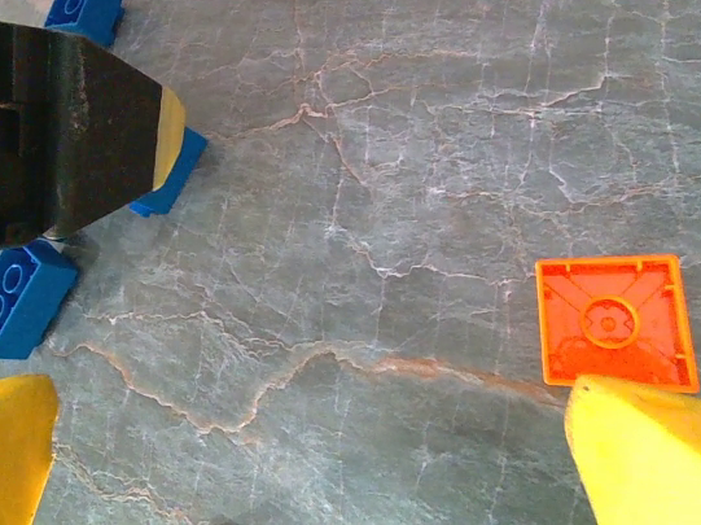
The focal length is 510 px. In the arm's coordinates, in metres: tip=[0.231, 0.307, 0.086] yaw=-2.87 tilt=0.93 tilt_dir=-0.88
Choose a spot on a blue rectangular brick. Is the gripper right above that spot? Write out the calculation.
Blue rectangular brick: pixel (18, 303)
Where the gripper would land: (425, 401)
Gap right in the picture ≈ -0.168 m
Gap up in the picture ≈ 0.039 m
Picture right, in the arm's axes = (cos(yaw), sin(yaw)) = (cos(-2.87), sin(-2.87)) = (-0.963, -0.268)
Picture up, in the arm's axes = (-sin(yaw), cos(yaw)) = (0.268, -0.963)
Move = gap right × picture right + gap up × picture up = -0.168 × (-0.963, -0.268) + 0.039 × (0.268, -0.963) = (0.172, 0.007) m
Target = tip + move = (0.231, 0.307) + (0.172, 0.007) = (0.403, 0.314) m
Length of the move = √(0.172² + 0.007²) = 0.172 m
Lined up (within 0.02 m)? 0.172 ≥ 0.02, so no
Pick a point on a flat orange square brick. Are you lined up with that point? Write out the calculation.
Flat orange square brick: pixel (616, 320)
Where the gripper would land: (425, 401)
Gap right in the picture ≈ 0.054 m
Gap up in the picture ≈ 0.018 m
Picture right, in the arm's axes = (cos(yaw), sin(yaw)) = (cos(-2.87), sin(-2.87)) = (-0.963, -0.268)
Picture up, in the arm's axes = (-sin(yaw), cos(yaw)) = (0.268, -0.963)
Move = gap right × picture right + gap up × picture up = 0.054 × (-0.963, -0.268) + 0.018 × (0.268, -0.963) = (-0.047, -0.032) m
Target = tip + move = (0.231, 0.307) + (-0.047, -0.032) = (0.184, 0.275) m
Length of the move = √((-0.047)² + (-0.032)²) = 0.057 m
Lined up (within 0.02 m)? 0.057 ≥ 0.02, so no
